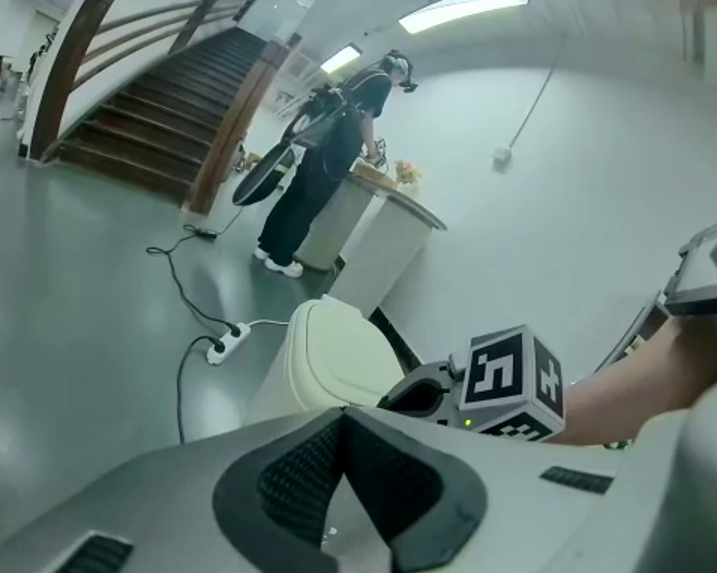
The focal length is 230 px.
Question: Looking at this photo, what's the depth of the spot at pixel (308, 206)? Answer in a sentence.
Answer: The z-distance from the camera to the spot at pixel (308, 206) is 1.27 meters.

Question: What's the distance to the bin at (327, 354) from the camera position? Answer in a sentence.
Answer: The distance from the camera to the bin at (327, 354) comes out to 0.33 meters.

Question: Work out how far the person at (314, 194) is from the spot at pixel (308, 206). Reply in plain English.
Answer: Straight-line distance, the person at (314, 194) to the spot at pixel (308, 206): 0.08 meters.

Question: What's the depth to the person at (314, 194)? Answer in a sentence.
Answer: The depth at the person at (314, 194) is 1.24 meters.

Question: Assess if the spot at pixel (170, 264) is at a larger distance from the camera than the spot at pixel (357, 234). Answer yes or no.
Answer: No

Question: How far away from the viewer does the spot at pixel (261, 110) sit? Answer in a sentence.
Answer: Judging by eye, the spot at pixel (261, 110) is 4.57 meters from the camera.

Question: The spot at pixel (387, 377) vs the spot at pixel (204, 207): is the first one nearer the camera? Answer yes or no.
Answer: Yes

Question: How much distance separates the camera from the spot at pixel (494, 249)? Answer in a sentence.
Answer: Along the camera's viewing axis, the spot at pixel (494, 249) is 1.12 meters out.

